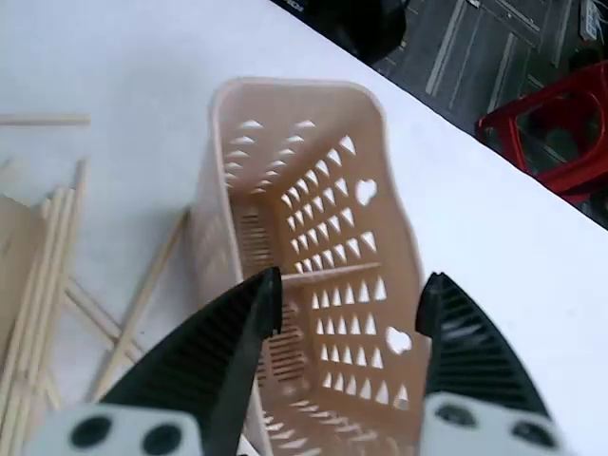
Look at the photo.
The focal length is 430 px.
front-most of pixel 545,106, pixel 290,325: pixel 290,325
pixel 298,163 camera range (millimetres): 279
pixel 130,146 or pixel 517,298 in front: pixel 130,146
